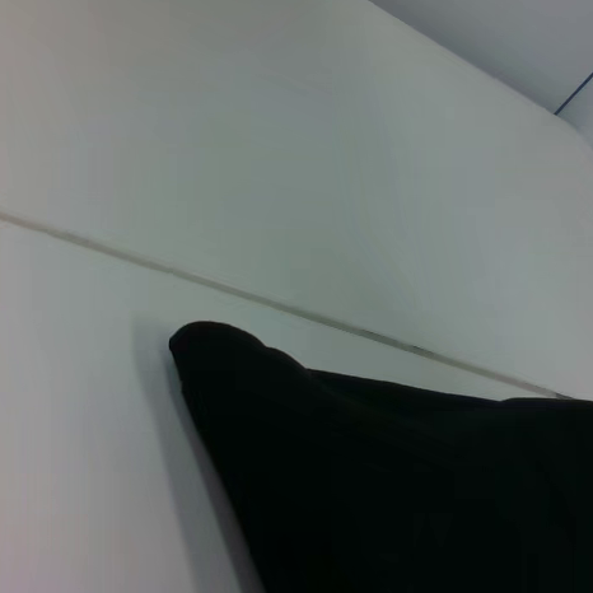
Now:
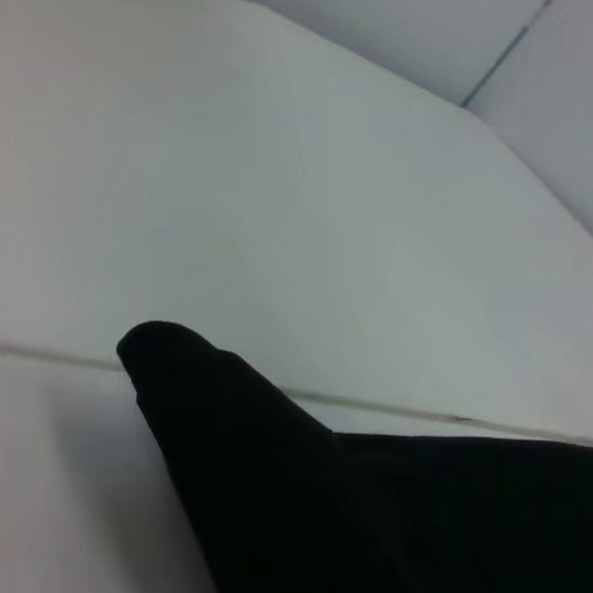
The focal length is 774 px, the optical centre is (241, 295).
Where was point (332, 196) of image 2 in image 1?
[439, 178]
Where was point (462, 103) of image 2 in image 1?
[555, 111]
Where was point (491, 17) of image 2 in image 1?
out of view
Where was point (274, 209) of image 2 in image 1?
[386, 182]
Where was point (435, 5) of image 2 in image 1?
[541, 11]
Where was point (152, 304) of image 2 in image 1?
[280, 248]
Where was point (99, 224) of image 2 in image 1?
[233, 172]
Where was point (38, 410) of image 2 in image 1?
[189, 321]
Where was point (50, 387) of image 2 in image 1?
[198, 303]
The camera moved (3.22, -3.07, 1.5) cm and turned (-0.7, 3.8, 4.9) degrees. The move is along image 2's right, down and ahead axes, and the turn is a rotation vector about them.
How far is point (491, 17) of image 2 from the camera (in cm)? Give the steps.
In image 1: out of view, so can't triangulate
Estimated depth ≈ 97.4 cm
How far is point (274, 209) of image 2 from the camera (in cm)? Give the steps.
In image 1: (386, 182)
Lens distortion: small
With the camera's turn undone = (386, 182) rotated by (0.7, -3.8, -4.9) degrees = (323, 164)
Shift in x = 323 - 274 = 49 px
Pixels from centre = 323 - 241 = 82 px
Depth = (focal length · move right - pixels from centre · move ahead) / shift = (774 · 3.22 - 82 · 1.5) / 49 = (2492.28 - 123) / 49 = 2369.28 / 49 = 48.4 cm
